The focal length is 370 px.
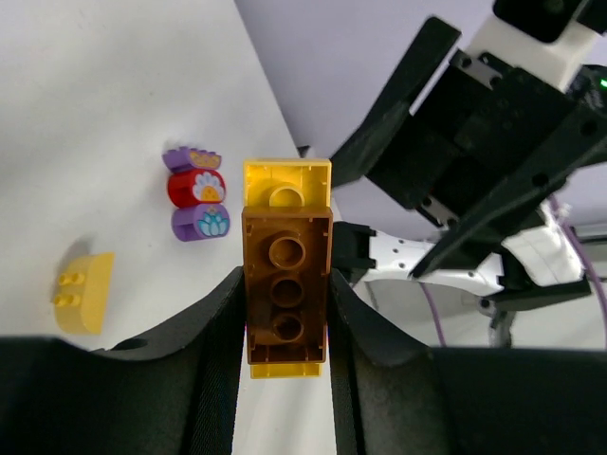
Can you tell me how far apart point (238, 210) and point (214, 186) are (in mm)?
98

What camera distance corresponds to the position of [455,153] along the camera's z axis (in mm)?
211

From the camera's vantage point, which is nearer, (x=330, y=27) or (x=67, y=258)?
(x=67, y=258)

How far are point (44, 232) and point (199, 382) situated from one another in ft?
0.866

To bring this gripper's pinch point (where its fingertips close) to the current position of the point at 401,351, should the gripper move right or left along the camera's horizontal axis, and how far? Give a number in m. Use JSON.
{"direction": "right", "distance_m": 0.025}

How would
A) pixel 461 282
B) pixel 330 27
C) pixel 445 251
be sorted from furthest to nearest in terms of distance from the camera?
pixel 330 27 → pixel 461 282 → pixel 445 251

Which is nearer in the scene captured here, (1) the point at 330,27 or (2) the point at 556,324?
(1) the point at 330,27

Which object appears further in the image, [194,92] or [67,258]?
[194,92]

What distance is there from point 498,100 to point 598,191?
67.7 cm

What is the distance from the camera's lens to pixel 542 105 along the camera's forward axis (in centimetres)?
18.4

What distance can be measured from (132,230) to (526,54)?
0.331 metres

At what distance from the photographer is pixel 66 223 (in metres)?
0.292

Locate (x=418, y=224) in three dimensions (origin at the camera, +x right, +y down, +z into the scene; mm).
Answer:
(258, -13, 821)

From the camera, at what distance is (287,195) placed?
5.23 inches

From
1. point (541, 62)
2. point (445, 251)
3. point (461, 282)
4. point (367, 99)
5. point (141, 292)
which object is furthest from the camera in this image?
point (367, 99)

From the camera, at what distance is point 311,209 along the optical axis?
0.427 feet

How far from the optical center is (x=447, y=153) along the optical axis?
213 mm

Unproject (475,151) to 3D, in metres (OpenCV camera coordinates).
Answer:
(0.095, -0.043, 0.203)

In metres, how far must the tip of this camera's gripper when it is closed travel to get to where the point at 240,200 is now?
0.383

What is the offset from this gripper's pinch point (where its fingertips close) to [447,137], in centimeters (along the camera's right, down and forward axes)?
(9.0, -7.1, 6.4)

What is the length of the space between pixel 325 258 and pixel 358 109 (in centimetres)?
59.2

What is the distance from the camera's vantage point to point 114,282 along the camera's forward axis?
324mm

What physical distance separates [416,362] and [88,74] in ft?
1.243

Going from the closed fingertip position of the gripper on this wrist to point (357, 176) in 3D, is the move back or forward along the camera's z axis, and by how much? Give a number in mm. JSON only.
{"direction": "forward", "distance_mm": 69}

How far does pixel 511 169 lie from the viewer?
0.630 feet

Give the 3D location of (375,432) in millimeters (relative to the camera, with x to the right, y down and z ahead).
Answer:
(12, 33, 61)

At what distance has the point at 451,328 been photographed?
1.123 meters
